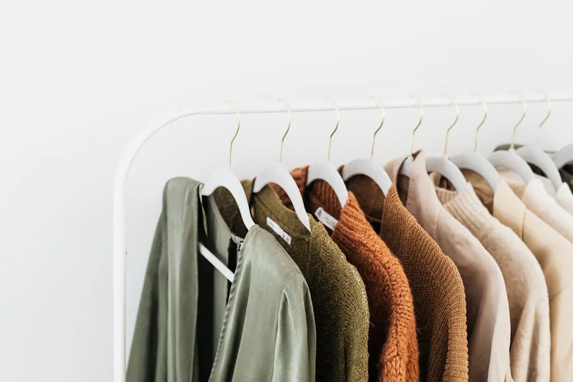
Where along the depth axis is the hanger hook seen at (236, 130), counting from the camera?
4 ft
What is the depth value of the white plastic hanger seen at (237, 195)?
4 ft
